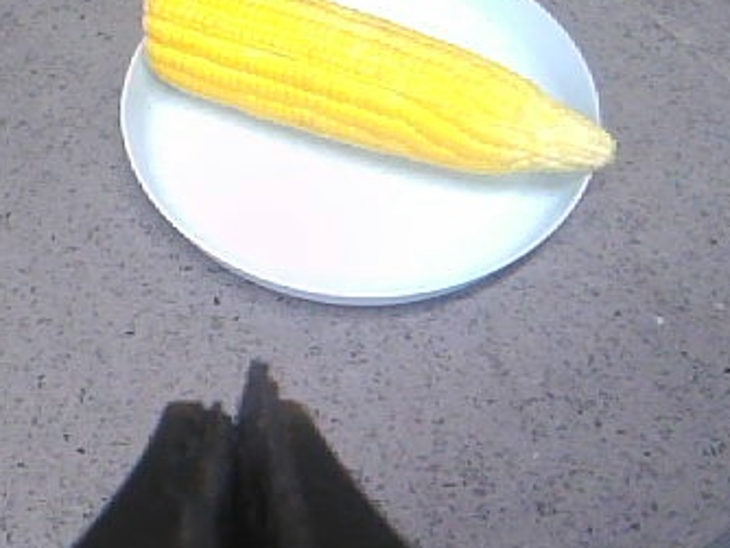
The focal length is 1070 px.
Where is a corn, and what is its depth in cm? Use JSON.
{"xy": [265, 49], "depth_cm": 39.3}
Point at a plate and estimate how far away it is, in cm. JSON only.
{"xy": [309, 217], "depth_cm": 40.0}
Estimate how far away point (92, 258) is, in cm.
39.6
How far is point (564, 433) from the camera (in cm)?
35.2
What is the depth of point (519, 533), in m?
0.333
